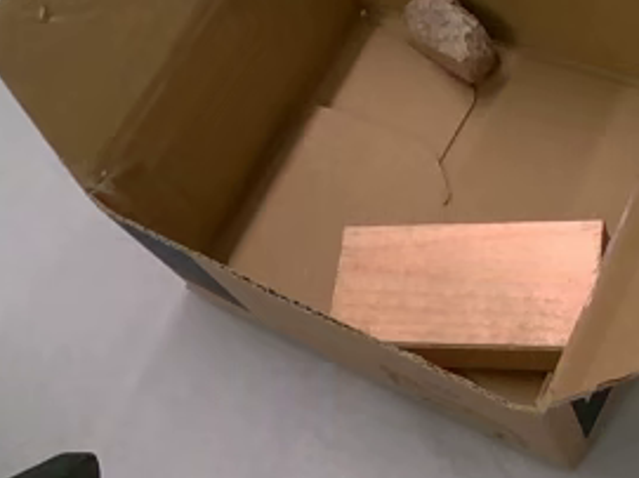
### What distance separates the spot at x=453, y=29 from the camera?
about 19.3 inches

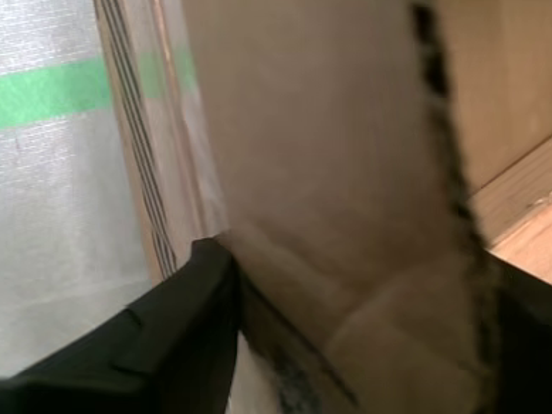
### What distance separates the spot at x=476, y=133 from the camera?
about 10.3 inches

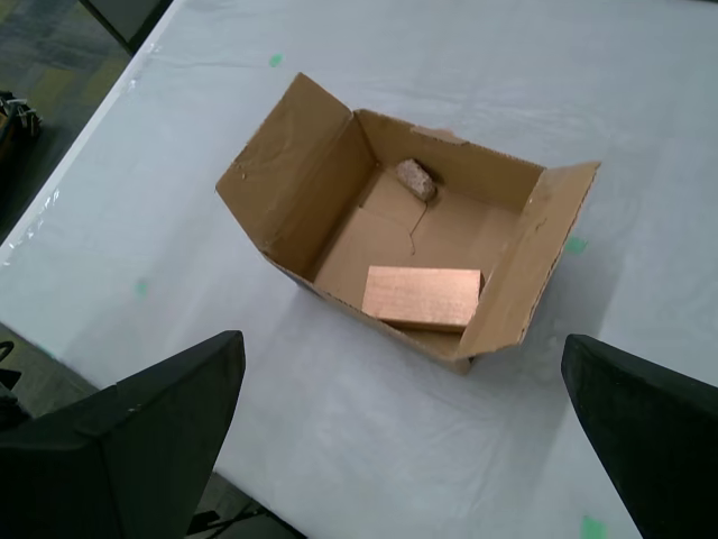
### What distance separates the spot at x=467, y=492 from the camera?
about 16.7 inches

